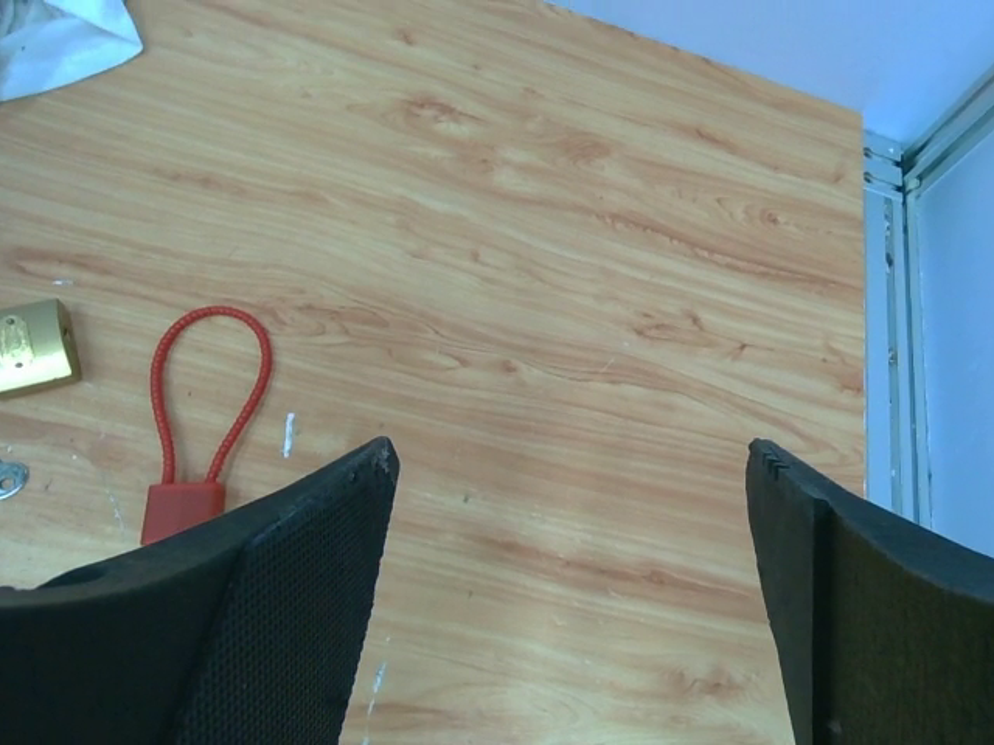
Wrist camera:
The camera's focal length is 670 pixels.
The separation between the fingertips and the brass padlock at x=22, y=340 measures 35.9 cm.
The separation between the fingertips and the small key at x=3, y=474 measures 35.4 cm.
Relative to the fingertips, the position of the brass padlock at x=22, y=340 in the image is higher.
